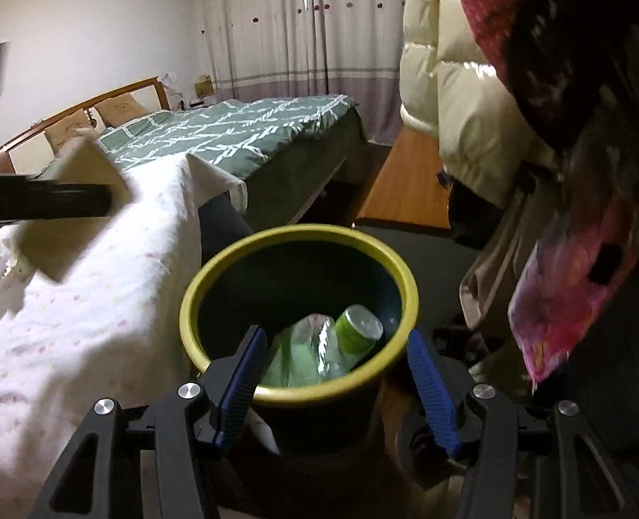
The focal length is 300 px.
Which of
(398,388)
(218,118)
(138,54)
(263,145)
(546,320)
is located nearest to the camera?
(546,320)

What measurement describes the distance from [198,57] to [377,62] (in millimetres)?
2116

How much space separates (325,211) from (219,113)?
1081 mm

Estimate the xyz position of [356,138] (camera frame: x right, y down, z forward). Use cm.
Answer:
(25.1, -85.4, 200.1)

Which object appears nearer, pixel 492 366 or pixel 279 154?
pixel 492 366

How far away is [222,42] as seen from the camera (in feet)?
8.591

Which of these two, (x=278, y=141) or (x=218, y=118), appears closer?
(x=278, y=141)

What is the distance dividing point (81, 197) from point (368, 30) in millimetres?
2976

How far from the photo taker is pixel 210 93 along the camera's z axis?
9.947 ft

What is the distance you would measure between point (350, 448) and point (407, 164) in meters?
0.778

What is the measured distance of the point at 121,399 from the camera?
152 millimetres

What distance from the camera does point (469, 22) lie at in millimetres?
143

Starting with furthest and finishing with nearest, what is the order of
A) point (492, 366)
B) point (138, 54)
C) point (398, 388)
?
point (138, 54), point (398, 388), point (492, 366)

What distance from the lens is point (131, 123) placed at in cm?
201.6

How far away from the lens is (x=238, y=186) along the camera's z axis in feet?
1.949

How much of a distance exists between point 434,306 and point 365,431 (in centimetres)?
37.0

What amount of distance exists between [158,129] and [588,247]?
99.51 inches

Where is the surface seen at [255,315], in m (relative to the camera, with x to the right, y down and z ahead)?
(-0.086, 0.075, 0.395)

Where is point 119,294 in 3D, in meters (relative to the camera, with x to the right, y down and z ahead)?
(-0.182, 0.032, 0.231)

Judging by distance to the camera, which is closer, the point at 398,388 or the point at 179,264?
the point at 179,264

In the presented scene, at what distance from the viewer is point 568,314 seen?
0.517ft

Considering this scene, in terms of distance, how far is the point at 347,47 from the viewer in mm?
2348

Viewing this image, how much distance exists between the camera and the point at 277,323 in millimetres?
426
